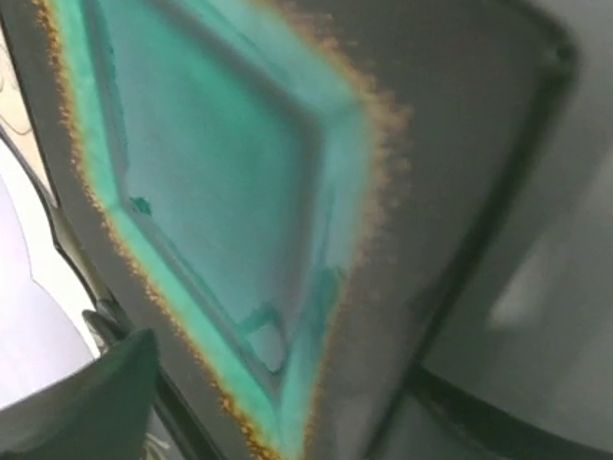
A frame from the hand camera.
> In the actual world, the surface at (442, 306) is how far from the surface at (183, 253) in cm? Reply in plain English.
approx 13.1 centimeters
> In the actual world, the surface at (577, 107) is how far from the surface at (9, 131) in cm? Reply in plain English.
approx 33.8 centimeters
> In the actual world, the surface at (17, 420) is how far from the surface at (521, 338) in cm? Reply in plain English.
approx 8.5 centimeters
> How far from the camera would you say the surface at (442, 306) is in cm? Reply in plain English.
Somewhere near 9.1 centimeters.
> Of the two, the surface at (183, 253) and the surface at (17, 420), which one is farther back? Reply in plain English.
My answer is the surface at (183, 253).
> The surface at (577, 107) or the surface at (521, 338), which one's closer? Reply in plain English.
The surface at (577, 107) is closer to the camera.
